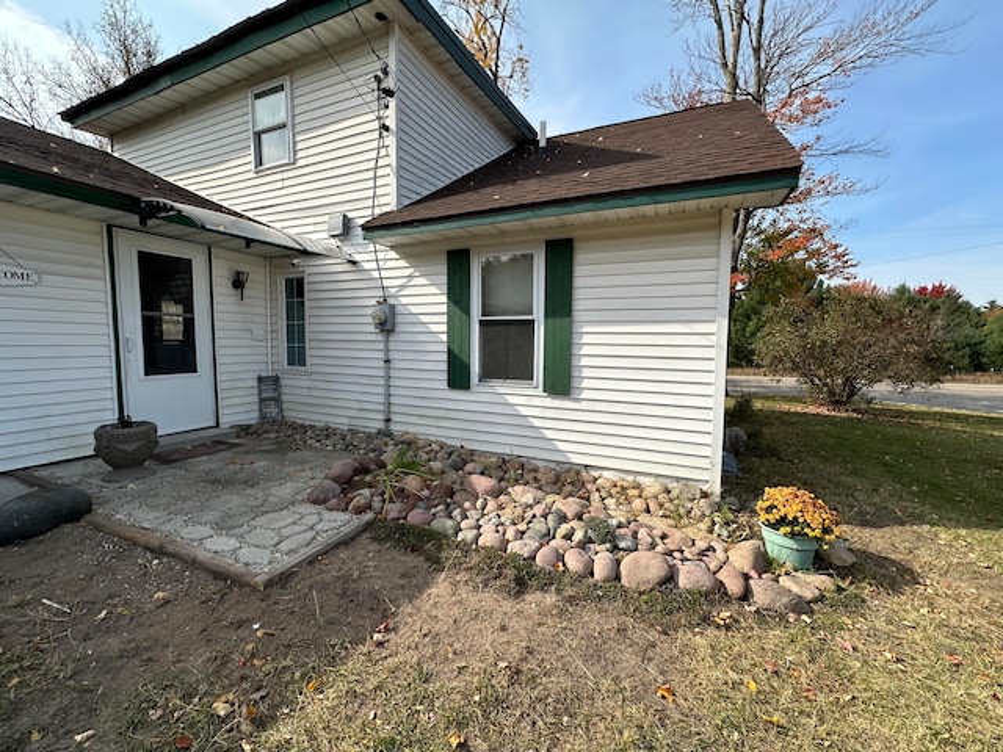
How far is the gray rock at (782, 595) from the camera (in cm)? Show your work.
Opposite edges: (750, 595), (809, 605)
Physical size ≈ 36.2 cm
Size in the image = √((809 - 750)² + (605 - 595)²) = 60 px
Focal length ≈ 420 px
Distance from the camera = focal length · physical size / size in the image = 420 · 36.2 / 60 = 253.4 cm
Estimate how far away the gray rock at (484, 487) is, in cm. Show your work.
Opposite edges: (465, 480), (502, 492)
Physical size ≈ 38.0 cm
Size in the image = √((502 - 465)² + (492 - 480)²) = 39 px
Distance from the camera = focal length · physical size / size in the image = 420 · 38.0 / 39 = 409.2 cm
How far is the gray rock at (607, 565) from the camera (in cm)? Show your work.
Opposite edges: (605, 551), (605, 582)
Physical size ≈ 21.0 cm
Size in the image = 582 - 551 = 31 px
Distance from the camera = focal length · physical size / size in the image = 420 · 21.0 / 31 = 284.5 cm
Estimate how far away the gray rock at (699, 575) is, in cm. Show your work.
Opposite edges: (674, 580), (717, 580)
Physical size ≈ 27.4 cm
Size in the image = 717 - 674 = 43 px
Distance from the camera = focal length · physical size / size in the image = 420 · 27.4 / 43 = 267.6 cm
